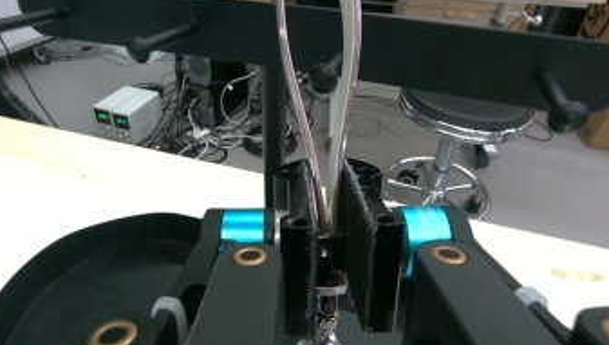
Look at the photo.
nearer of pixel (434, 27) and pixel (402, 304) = Pixel (402, 304).
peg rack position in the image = (443, 49)
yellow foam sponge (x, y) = Can't see any yellow foam sponge.
